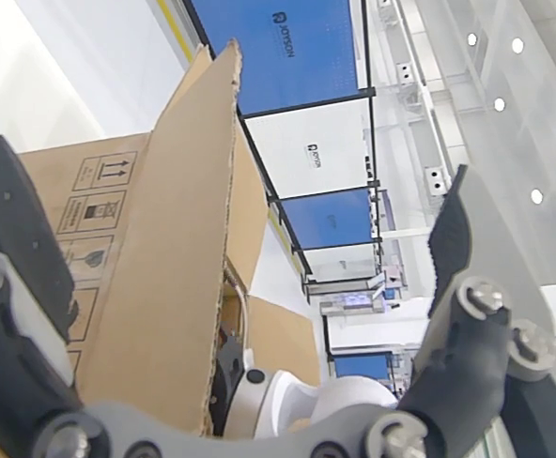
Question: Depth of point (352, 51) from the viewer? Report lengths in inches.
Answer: 113.8 in or so.

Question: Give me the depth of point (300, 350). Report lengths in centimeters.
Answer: 62.9 cm, roughly.

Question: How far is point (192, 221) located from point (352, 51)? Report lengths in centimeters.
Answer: Approximately 296.1 cm.

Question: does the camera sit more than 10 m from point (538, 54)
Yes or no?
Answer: No

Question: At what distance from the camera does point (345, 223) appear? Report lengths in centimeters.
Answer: 509.9 cm or so.

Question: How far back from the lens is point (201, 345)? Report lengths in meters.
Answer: It's about 0.183 m away.

